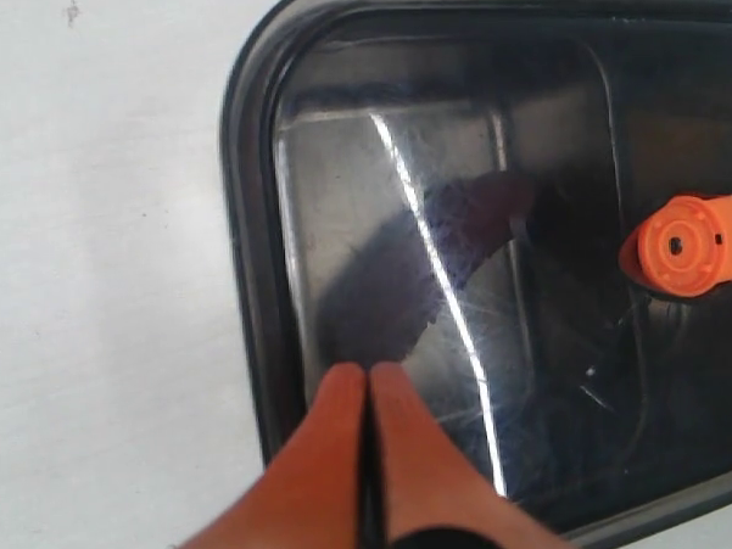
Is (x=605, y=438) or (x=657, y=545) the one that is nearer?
(x=605, y=438)

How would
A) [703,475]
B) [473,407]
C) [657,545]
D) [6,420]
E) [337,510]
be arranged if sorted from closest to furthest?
1. [337,510]
2. [6,420]
3. [703,475]
4. [473,407]
5. [657,545]

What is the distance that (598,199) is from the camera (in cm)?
20.9

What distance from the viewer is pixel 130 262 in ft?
0.613

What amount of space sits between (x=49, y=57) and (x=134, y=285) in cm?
7.2

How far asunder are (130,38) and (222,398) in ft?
0.387

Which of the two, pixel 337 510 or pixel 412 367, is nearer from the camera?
pixel 337 510

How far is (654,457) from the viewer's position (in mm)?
198

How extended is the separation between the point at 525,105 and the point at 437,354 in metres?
0.095

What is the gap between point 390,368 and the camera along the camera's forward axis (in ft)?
0.377

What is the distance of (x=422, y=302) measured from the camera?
21.9 centimetres

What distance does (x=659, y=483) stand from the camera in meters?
0.190

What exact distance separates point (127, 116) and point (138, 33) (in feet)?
0.086

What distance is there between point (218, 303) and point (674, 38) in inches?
6.85

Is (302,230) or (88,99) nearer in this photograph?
(88,99)

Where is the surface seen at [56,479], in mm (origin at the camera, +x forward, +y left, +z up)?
(181, 92, -60)

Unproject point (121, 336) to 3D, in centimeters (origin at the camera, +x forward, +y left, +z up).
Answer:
(18.7, 7.6, -1.9)

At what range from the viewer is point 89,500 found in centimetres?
18.5

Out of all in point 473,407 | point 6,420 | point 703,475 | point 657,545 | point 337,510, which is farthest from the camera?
point 657,545

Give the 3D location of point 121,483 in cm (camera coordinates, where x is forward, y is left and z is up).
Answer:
(18.8, 7.5, -6.4)

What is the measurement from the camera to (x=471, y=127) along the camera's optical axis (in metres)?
0.222

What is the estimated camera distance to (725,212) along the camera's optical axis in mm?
197

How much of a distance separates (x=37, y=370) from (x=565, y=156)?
7.25 inches
